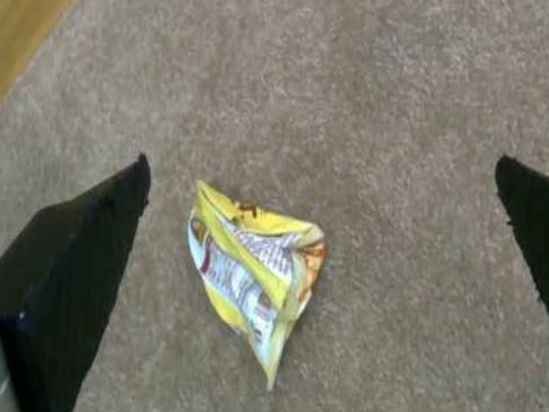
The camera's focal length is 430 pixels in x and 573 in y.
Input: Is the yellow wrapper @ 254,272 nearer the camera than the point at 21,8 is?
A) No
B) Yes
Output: B
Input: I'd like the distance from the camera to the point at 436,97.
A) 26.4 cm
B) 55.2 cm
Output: A
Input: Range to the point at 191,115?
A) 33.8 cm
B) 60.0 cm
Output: A
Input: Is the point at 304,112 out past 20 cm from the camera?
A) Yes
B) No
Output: A
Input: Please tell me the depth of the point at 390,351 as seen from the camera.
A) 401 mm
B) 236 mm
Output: B
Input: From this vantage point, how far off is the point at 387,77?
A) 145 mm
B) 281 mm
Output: B
